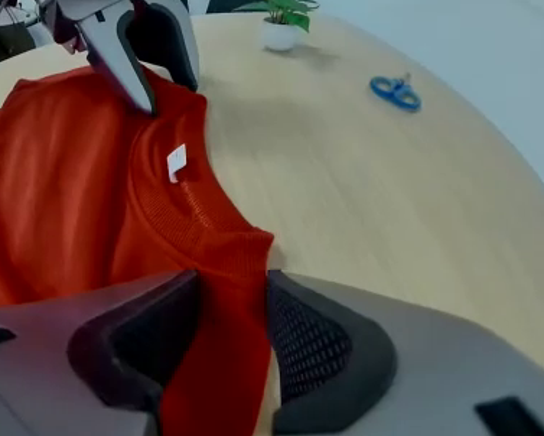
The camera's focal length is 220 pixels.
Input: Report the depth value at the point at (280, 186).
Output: 15.4 cm
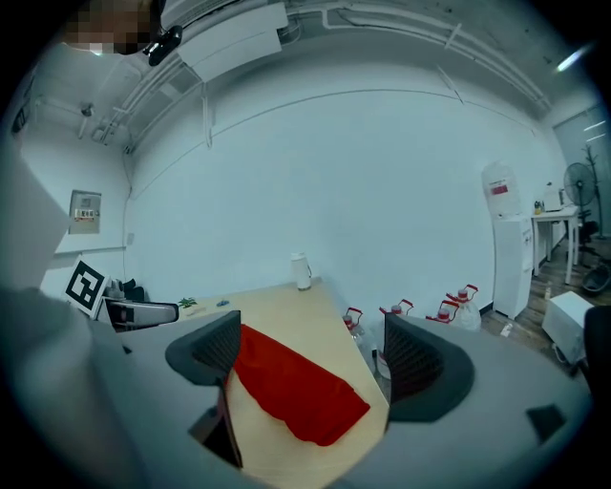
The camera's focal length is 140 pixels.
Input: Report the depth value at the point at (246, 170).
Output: 97.0 cm
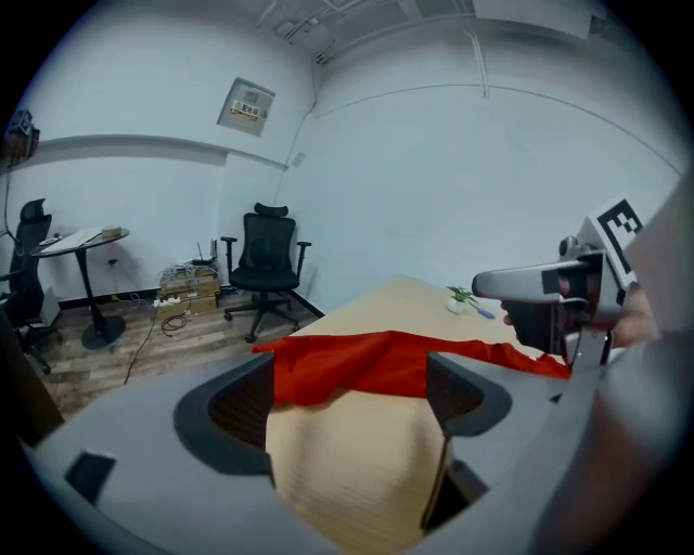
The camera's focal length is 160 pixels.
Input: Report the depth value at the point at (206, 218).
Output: 121.4 cm
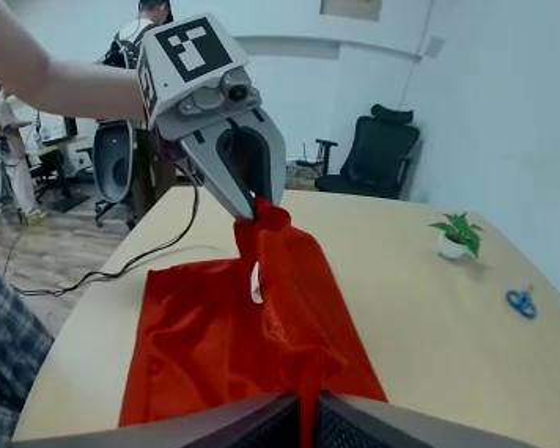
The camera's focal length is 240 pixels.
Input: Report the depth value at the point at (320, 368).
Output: 9.9 cm
